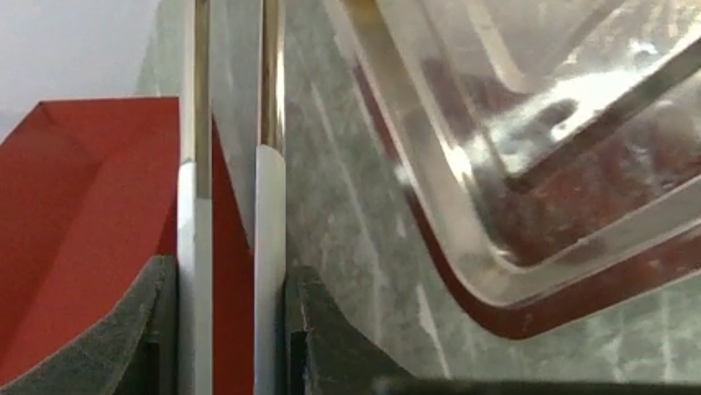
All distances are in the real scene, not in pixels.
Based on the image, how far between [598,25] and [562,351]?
0.325 ft

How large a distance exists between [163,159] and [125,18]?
0.255 meters

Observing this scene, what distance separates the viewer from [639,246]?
184 mm

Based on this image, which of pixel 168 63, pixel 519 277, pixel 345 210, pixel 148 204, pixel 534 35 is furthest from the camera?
pixel 168 63

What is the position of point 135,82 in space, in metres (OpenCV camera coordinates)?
(-0.231, -0.123, 0.742)

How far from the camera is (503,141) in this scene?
22.5cm

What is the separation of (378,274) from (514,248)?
10.1 centimetres

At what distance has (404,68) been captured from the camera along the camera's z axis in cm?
26.5

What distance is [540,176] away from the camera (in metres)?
0.213

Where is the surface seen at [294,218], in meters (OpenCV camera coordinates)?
(-0.033, 0.012, 0.403)

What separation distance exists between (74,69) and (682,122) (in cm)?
61.8

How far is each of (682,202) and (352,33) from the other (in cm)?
15.9

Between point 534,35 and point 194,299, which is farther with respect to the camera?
point 534,35

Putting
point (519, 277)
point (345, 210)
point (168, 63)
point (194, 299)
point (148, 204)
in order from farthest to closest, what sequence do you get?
1. point (168, 63)
2. point (148, 204)
3. point (345, 210)
4. point (519, 277)
5. point (194, 299)

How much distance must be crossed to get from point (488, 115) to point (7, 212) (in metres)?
0.260

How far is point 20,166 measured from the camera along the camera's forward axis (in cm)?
38.3

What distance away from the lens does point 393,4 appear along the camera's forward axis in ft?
0.859

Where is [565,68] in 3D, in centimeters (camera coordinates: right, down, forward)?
(5.6, -3.4, 19.6)

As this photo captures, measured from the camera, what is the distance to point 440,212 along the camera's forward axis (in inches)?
9.91

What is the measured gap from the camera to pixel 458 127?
24.4 centimetres

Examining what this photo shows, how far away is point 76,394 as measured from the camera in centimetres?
7.8

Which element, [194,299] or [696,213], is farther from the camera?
[696,213]
